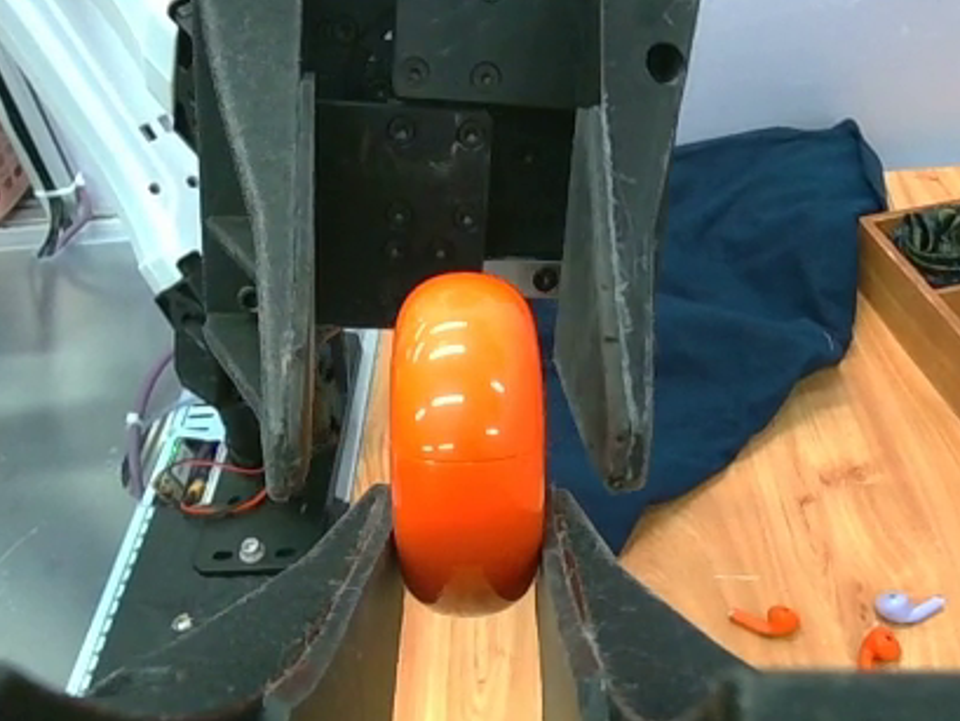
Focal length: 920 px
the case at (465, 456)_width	2.0 cm
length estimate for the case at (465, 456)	4.6 cm
